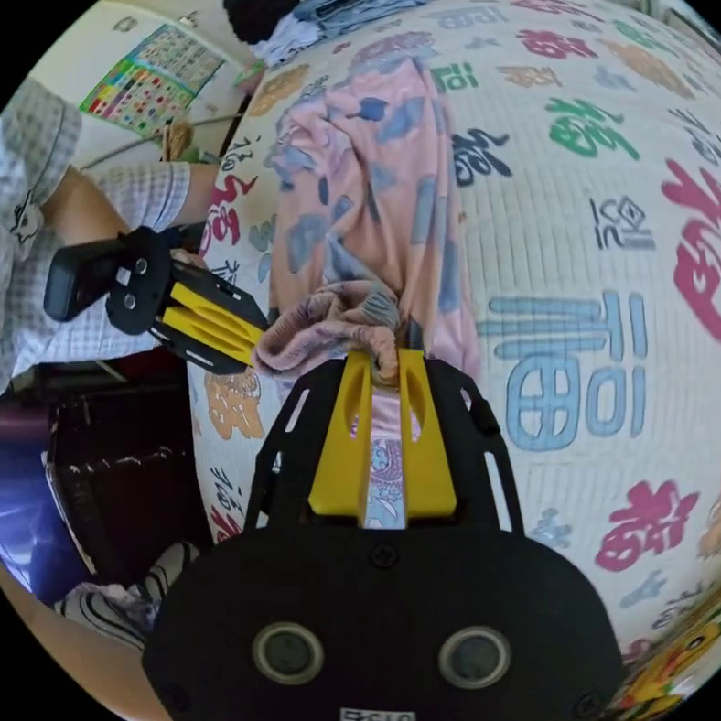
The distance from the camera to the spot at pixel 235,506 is 38.1 cm.
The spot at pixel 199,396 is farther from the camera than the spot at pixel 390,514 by 17.6 cm.
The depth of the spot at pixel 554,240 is 15.3 cm.
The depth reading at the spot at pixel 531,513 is 16.6 cm.
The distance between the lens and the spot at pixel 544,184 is 15.1 cm.
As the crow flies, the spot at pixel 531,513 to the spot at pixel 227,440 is 40.8 cm.
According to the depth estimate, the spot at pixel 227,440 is 36.8 cm from the camera.
